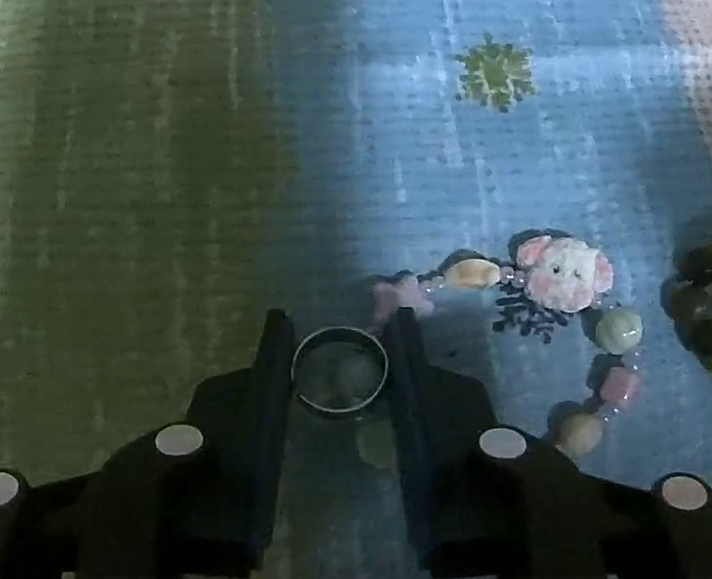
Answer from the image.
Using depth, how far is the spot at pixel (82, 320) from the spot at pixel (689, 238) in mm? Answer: about 146 mm
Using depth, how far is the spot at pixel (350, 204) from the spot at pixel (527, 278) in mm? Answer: about 43 mm
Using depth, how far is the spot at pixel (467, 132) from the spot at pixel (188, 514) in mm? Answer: about 106 mm
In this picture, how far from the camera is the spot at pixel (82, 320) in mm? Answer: about 120 mm
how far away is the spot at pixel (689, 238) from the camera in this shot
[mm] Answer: about 137 mm
